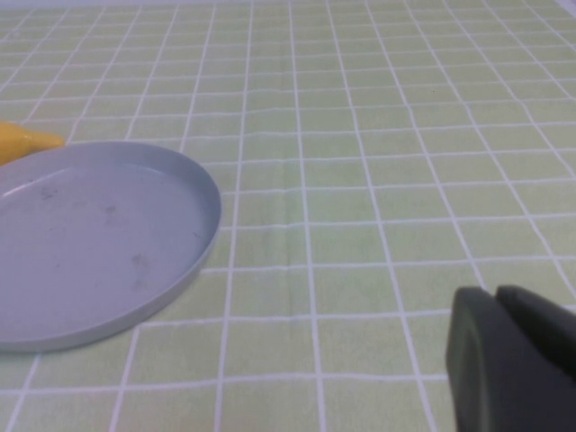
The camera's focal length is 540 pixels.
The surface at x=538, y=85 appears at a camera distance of 54.7 cm.
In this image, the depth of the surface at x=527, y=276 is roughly 33.5 cm.
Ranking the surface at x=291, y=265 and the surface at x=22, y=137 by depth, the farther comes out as the surface at x=22, y=137.
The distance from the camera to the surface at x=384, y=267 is 34.5 cm.
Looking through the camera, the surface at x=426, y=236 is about 36.8 cm away.
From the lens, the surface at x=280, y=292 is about 33.0 cm away.
